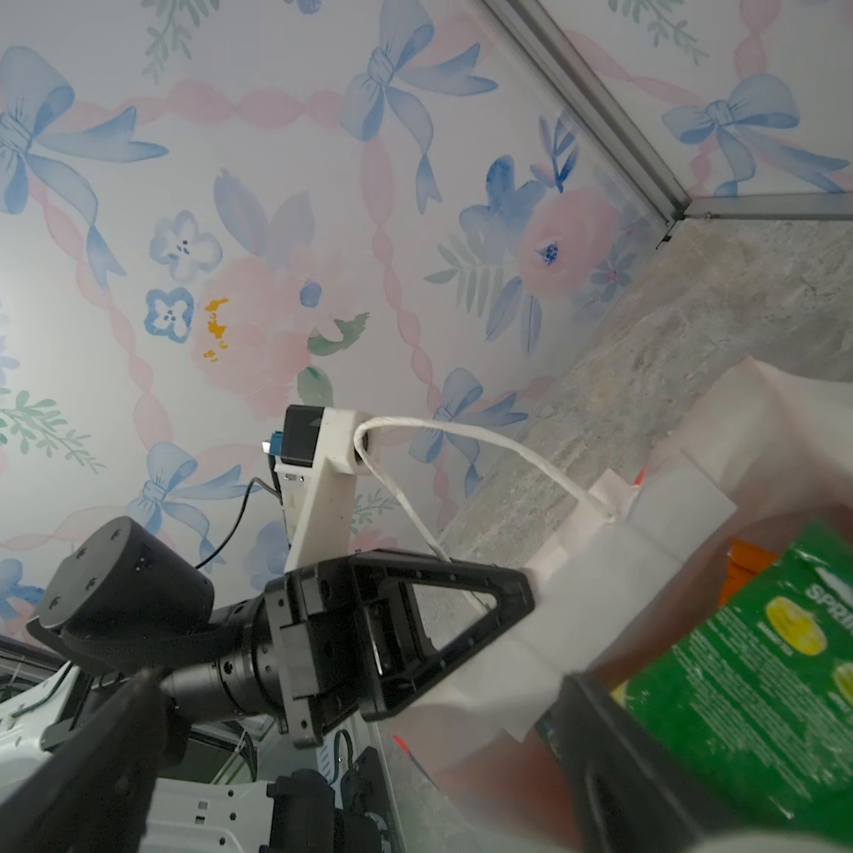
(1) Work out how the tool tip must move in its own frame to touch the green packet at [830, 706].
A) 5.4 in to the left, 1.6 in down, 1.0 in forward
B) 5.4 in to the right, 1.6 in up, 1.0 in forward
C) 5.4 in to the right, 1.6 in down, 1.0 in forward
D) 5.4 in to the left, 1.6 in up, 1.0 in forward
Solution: C) 5.4 in to the right, 1.6 in down, 1.0 in forward
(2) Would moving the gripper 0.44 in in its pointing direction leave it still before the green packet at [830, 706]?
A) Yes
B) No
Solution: A) Yes
